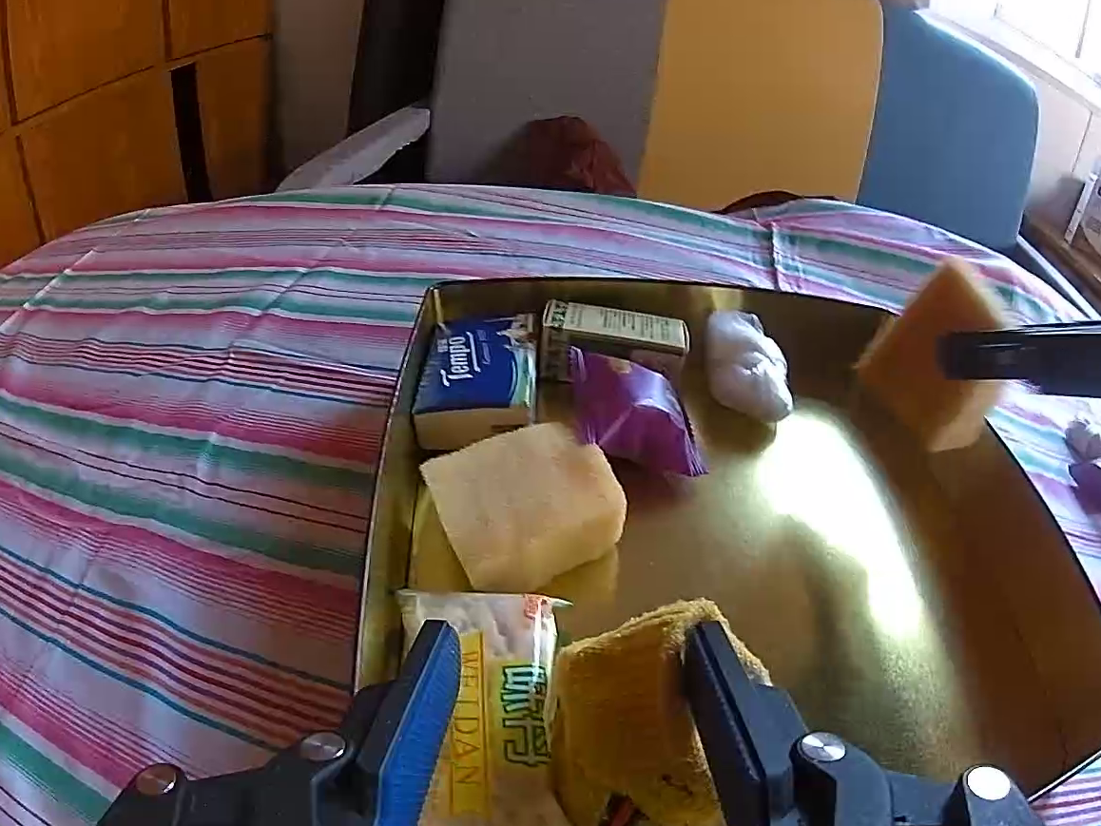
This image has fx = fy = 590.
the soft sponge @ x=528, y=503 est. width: 6.4 centimeters
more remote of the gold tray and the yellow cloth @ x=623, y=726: the gold tray
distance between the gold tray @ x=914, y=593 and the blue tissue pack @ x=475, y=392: 21.9 centimeters
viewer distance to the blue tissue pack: 25.1 centimeters
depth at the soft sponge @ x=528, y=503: 20.4 centimeters
